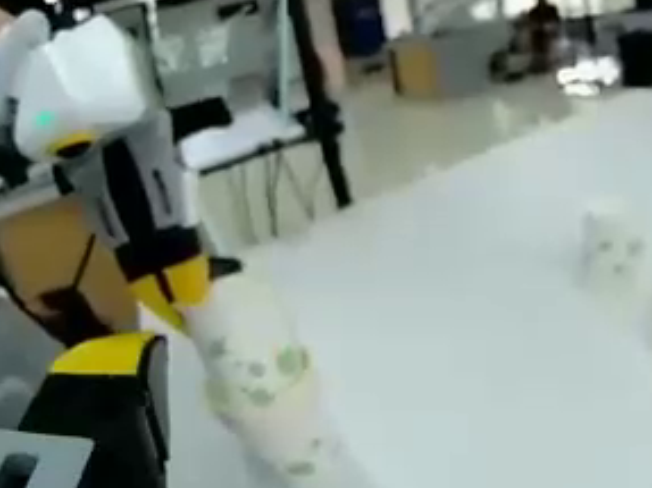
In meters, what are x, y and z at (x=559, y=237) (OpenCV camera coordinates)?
(0.273, 0.000, 0.525)

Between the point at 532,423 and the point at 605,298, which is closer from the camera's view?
the point at 532,423

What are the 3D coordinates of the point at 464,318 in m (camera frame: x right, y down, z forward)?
(0.129, 0.075, 0.450)

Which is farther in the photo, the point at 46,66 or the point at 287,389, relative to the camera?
the point at 287,389

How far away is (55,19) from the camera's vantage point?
21.7 centimetres

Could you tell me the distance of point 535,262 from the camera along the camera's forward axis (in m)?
0.496

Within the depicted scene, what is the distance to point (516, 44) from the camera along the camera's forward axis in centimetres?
476.6

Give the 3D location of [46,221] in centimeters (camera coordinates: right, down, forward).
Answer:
(-121.9, -2.3, 184.9)

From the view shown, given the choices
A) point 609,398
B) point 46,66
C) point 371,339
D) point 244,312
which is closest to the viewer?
point 46,66

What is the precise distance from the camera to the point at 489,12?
185.58 inches

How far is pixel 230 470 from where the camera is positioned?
1.158 ft

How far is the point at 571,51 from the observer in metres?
4.522

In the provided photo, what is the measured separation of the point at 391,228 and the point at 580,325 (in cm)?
34.6

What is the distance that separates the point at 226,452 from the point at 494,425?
21.2 cm

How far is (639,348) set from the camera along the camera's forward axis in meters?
0.326

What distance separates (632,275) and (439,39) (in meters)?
4.939

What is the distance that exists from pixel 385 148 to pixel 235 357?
13.181 ft

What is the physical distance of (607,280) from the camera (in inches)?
15.47

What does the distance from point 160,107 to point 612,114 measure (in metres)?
0.979

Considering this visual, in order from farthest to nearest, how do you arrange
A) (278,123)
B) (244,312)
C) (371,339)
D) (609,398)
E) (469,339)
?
(278,123) > (371,339) > (469,339) > (609,398) > (244,312)

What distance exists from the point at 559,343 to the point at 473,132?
3788mm

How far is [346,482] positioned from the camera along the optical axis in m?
0.318

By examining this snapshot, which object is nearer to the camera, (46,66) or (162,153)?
(46,66)
